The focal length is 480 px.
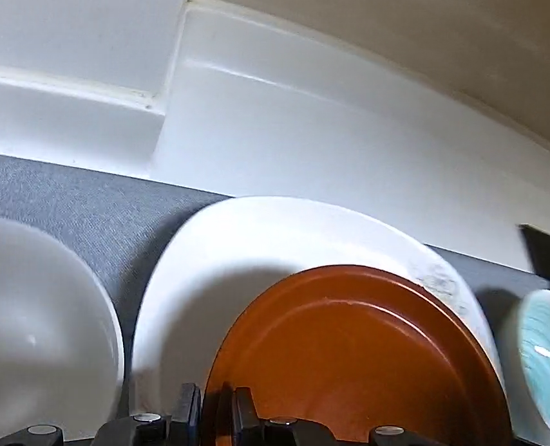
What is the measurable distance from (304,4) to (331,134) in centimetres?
11.1

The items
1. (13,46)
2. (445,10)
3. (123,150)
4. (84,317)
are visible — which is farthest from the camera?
(445,10)

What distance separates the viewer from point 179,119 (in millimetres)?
338

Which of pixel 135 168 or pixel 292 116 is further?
pixel 292 116

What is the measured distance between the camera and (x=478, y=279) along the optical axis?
35.4 cm

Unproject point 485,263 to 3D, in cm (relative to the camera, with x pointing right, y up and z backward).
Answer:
(17.3, -2.9, -36.8)

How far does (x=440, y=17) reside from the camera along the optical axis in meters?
0.369

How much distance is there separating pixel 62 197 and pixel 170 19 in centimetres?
11.2

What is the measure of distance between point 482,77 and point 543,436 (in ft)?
1.039

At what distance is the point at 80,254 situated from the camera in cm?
23.6

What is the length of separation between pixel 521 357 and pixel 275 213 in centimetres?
17.6

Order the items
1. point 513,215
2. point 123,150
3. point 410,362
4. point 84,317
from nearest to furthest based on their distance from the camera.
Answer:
1. point 84,317
2. point 410,362
3. point 123,150
4. point 513,215

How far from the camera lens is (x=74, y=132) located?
0.263 m

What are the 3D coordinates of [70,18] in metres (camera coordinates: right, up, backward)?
(-0.101, 0.109, -0.217)

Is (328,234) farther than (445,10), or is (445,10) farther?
(445,10)

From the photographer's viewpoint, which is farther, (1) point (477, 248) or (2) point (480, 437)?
(1) point (477, 248)

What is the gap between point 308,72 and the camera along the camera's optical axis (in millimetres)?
403

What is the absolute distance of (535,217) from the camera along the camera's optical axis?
47.0 cm

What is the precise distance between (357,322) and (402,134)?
11.54 inches

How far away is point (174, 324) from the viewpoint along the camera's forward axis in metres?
0.208

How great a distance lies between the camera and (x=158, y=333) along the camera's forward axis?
0.201 metres

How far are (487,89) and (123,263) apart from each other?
373 mm

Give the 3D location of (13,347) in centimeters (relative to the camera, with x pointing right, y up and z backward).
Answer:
(-11.3, -5.2, -18.2)
